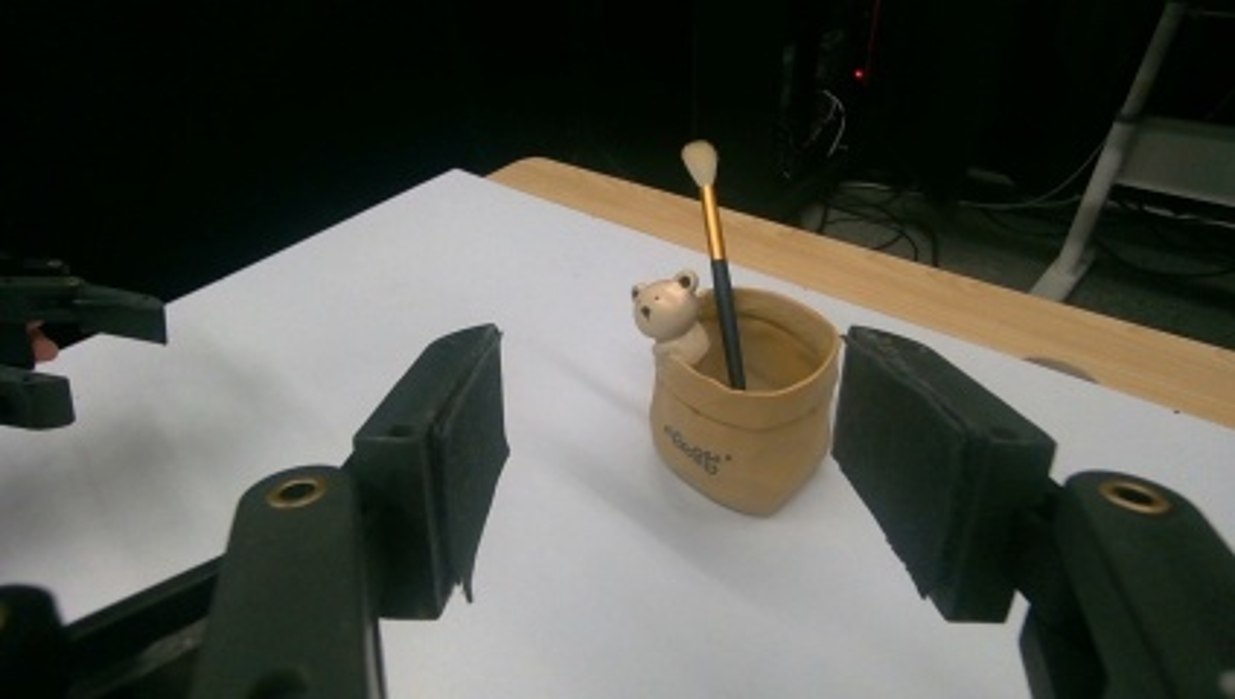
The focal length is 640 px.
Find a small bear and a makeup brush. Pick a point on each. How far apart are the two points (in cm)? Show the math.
Small bear: at (665, 298), depth ≈ 25.6 cm
Makeup brush: at (697, 152), depth ≈ 29.0 cm
Difference across the image ≈ 7.2 cm
Depth difference = 29.0 - 25.6 = 3.4 cm
Straight-line distance = sqrt(difference across the image^2 + depth difference^2) = sqrt(7.2^2 + 3.4^2) = 8.0 cm
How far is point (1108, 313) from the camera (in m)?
1.39
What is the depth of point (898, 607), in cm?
24.8
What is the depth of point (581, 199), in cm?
61.0
